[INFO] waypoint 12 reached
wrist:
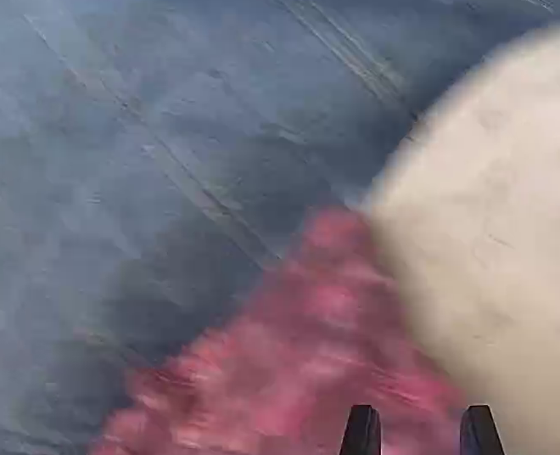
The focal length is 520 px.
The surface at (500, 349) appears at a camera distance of 228 mm.
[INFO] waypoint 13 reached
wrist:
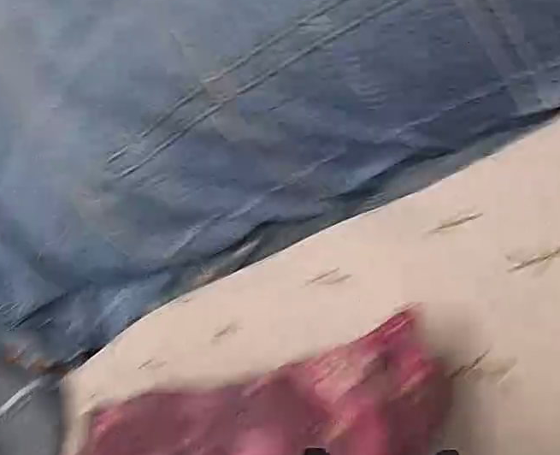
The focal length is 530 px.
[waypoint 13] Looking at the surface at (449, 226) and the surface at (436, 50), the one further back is the surface at (436, 50).
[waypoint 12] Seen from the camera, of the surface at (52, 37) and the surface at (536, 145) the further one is the surface at (52, 37).
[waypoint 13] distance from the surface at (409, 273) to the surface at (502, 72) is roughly 128 mm
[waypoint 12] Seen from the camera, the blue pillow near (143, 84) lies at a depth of 411 mm.
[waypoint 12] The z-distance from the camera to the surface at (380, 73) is 395 mm.
